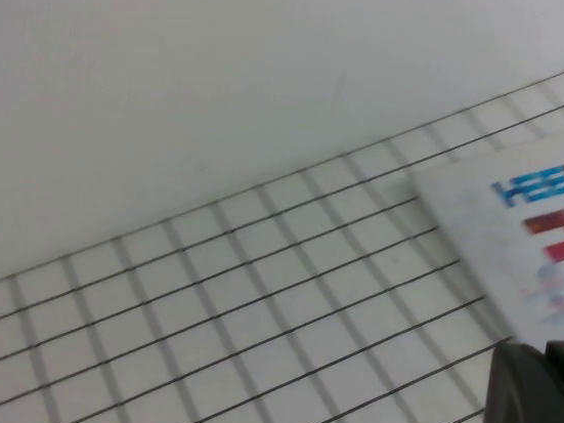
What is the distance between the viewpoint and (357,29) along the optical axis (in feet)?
1.735

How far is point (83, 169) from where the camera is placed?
0.522m

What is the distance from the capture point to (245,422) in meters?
0.480

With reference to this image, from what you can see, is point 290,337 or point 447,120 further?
point 447,120

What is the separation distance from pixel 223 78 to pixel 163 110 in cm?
5.6

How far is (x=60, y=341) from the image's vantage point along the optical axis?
541 millimetres

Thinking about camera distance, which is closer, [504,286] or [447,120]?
[504,286]

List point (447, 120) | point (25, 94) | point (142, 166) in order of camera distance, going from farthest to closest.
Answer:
1. point (447, 120)
2. point (142, 166)
3. point (25, 94)

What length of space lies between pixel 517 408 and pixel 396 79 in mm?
532

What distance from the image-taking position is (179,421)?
485 mm

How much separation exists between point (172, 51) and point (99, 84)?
0.059m

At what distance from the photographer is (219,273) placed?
57.5cm

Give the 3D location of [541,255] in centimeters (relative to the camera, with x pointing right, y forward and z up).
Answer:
(23.2, 54.9, -3.9)

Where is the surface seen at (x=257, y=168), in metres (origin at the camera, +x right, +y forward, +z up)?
(-0.024, 0.608, 0.042)

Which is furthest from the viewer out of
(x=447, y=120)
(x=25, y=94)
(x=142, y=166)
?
(x=447, y=120)

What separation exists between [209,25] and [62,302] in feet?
0.928

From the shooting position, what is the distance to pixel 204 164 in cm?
57.6

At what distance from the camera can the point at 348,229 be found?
0.595 metres

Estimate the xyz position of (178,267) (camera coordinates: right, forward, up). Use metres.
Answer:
(-0.097, 0.581, -0.053)

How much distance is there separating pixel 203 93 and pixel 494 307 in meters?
0.305

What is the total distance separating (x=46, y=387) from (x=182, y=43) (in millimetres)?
300

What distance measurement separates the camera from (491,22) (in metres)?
0.583
